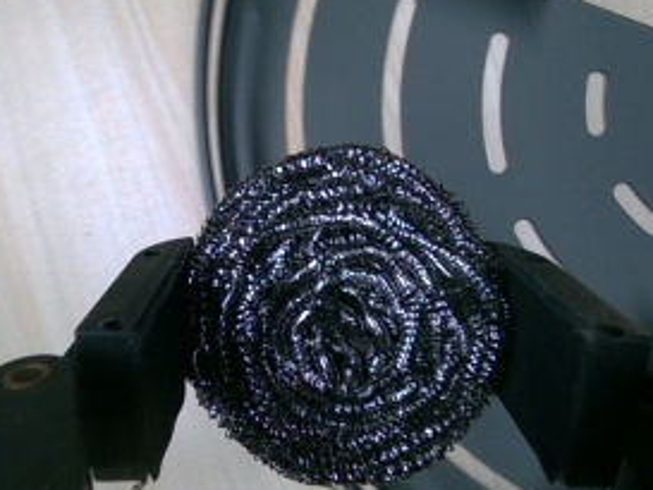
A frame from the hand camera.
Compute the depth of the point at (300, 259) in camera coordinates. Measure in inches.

3.1

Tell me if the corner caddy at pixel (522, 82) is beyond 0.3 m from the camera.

No.

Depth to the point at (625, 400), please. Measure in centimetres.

6.8

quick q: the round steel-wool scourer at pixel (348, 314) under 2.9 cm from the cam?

No.

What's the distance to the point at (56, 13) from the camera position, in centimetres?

21.9

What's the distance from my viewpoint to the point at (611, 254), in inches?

8.5

